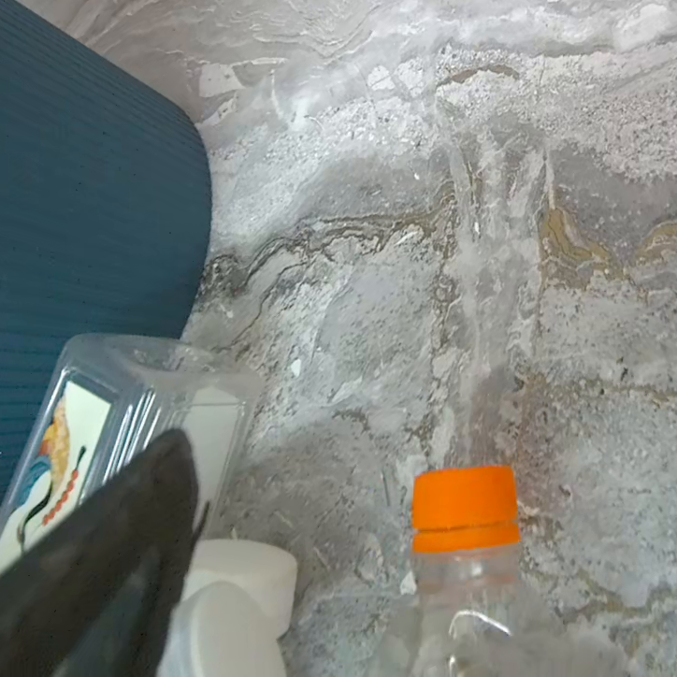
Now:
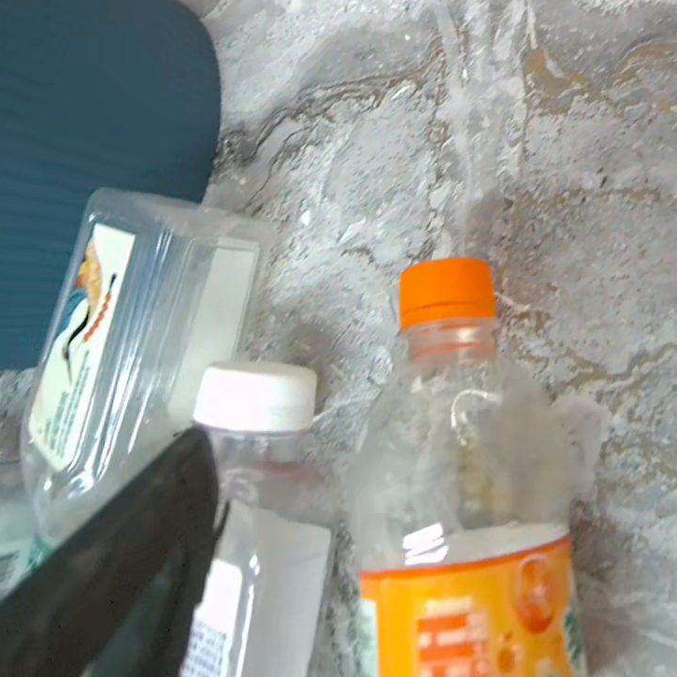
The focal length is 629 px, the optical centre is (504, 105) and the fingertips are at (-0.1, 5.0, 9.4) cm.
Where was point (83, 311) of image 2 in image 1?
[45, 486]
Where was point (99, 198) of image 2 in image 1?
[75, 349]
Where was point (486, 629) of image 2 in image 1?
out of view
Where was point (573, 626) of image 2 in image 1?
out of view
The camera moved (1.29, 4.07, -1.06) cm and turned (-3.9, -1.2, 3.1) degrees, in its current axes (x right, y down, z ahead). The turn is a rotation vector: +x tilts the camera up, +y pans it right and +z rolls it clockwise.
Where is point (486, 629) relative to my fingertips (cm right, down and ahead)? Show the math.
In image 1: out of view, so can't triangulate
Depth ≈ 14.0 cm
Right of the camera ≈ -0.4 cm
Down from the camera ≈ 11.0 cm
From the fingertips = (right, down, depth) - fingertips = (-0.4, 11.0, 14.0) - (-0.1, 5.0, 9.4) = (-0.3, 6.0, 4.6) cm
If I closed now, would that point be between the fingertips? no
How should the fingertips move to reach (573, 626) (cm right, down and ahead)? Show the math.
In image 1: out of view, so can't triangulate
Depth ≈ 15.0 cm
Right of the camera ≈ 1.7 cm
Down from the camera ≈ 11.7 cm
From the fingertips = (right, down, depth) - fingertips = (1.7, 11.7, 15.0) - (-0.1, 5.0, 9.4) = (1.8, 6.7, 5.6) cm
If I closed now, would that point be between the fingertips? no
